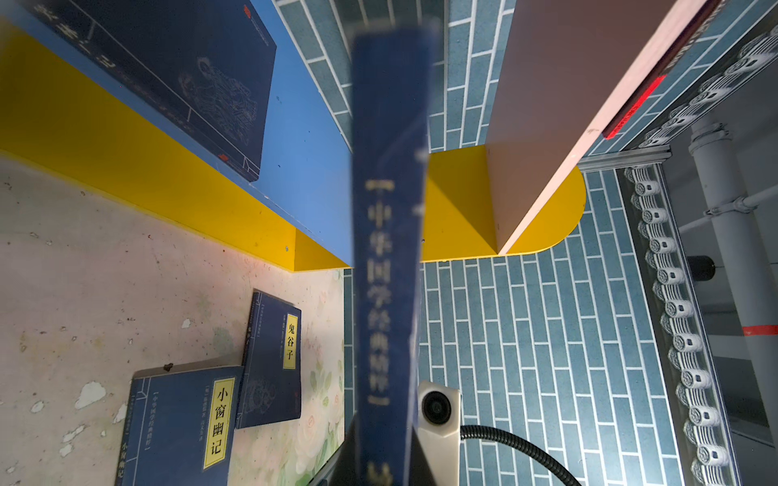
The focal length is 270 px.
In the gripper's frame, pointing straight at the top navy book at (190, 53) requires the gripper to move up.
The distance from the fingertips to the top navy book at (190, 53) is 0.22 m.
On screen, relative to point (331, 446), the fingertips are higher.
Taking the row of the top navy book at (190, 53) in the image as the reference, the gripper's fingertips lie below it.
